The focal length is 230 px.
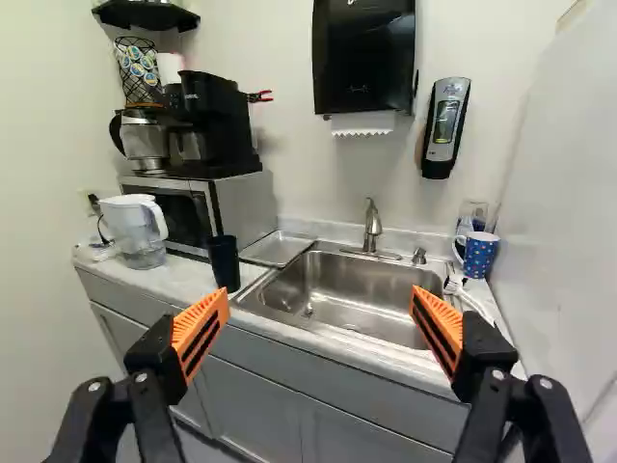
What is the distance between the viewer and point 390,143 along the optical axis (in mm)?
847

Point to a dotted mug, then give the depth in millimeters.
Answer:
(480, 257), 718 millimeters

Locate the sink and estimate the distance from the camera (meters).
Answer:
(351, 288), 0.921 meters

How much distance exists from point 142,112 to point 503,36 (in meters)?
1.201

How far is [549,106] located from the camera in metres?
0.521

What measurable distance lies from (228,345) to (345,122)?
778 millimetres

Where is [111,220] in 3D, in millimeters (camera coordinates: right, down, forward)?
(-680, -69, 747)

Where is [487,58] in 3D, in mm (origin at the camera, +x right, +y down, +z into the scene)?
(498, -537, 657)

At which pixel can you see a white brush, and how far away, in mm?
(468, 294), 626 mm

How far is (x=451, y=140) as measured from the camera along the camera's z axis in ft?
2.334

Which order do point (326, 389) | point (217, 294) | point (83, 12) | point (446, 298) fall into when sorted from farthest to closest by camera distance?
point (83, 12) > point (446, 298) > point (326, 389) > point (217, 294)

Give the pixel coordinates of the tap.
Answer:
(371, 226)

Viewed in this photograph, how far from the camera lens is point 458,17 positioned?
651mm

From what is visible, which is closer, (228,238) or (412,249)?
(228,238)

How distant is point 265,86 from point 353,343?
1.026 meters

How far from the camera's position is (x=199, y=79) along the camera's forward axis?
68.6cm

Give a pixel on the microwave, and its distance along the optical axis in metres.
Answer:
(247, 207), 0.938 metres

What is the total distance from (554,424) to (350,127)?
765mm

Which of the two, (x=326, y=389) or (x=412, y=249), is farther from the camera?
(x=412, y=249)

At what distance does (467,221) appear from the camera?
789 mm

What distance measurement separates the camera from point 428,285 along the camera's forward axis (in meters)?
0.781

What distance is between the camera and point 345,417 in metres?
0.591

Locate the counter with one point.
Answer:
(178, 274)
